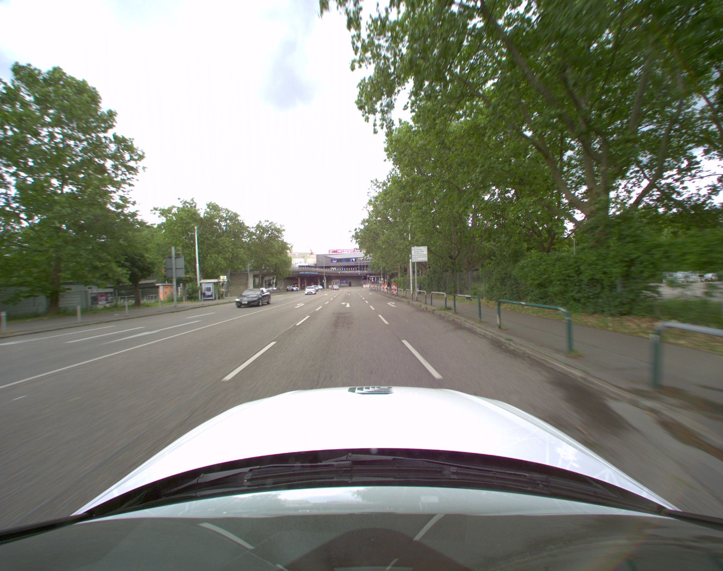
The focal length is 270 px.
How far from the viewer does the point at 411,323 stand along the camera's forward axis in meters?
10.2

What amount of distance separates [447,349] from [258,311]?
1285 cm

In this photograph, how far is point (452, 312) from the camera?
12.7 m

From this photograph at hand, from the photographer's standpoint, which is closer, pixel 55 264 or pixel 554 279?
pixel 554 279

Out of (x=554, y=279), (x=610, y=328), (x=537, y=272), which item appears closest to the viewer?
(x=610, y=328)

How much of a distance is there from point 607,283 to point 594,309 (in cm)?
99

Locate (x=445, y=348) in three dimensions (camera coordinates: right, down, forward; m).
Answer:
(1.85, 1.50, 6.38)

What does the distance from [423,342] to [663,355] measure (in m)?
4.39

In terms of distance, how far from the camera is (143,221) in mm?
17180

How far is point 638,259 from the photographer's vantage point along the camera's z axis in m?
7.42

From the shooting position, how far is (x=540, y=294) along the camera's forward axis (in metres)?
11.9

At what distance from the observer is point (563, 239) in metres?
20.2

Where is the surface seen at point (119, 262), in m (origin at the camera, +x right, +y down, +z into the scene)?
(-18.70, -1.58, 20.44)

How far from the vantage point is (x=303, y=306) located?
18942 mm

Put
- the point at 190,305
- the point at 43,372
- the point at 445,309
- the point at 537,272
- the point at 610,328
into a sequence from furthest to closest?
the point at 190,305 > the point at 445,309 > the point at 537,272 > the point at 610,328 > the point at 43,372

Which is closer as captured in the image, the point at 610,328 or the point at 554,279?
the point at 610,328

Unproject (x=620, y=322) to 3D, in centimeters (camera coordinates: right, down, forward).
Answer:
(706, 106, 751)

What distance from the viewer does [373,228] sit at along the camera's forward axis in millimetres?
26959

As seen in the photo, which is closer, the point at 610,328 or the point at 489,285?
the point at 610,328

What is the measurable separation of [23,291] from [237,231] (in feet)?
135

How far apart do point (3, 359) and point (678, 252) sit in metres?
16.0

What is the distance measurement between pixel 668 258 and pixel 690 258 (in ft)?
2.18

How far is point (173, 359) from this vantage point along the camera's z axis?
5.62 meters
